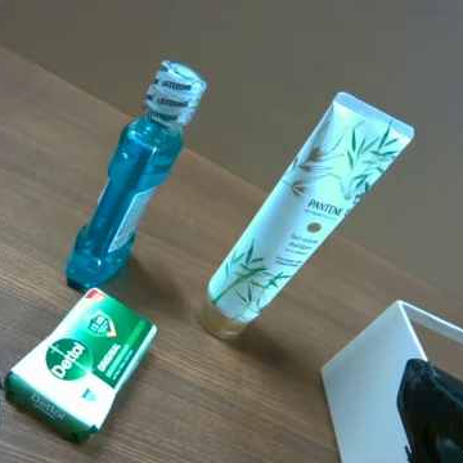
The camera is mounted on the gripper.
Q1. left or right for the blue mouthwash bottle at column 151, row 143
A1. Relative to the gripper, the blue mouthwash bottle at column 151, row 143 is on the left.

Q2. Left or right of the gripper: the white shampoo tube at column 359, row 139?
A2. To reach the white shampoo tube at column 359, row 139, the hand has to go right.

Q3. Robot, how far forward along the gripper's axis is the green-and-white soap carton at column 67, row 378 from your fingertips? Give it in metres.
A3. The green-and-white soap carton at column 67, row 378 lies ahead of the gripper tips, along the gripper axis, by 0.101 metres.

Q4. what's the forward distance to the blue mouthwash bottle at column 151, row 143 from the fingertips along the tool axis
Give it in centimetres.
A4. The remaining forward travel before the fingers are even with the blue mouthwash bottle at column 151, row 143 is 18.6 centimetres.

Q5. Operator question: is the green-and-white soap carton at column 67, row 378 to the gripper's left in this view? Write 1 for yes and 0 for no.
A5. 1

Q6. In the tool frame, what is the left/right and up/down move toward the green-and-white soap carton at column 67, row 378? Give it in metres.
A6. To line the gripper up with the green-and-white soap carton at column 67, row 378 in its own frame, it should move 0.073 metres to the left and 0.103 metres down.

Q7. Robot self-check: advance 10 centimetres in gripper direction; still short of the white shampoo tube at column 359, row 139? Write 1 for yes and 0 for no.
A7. 1

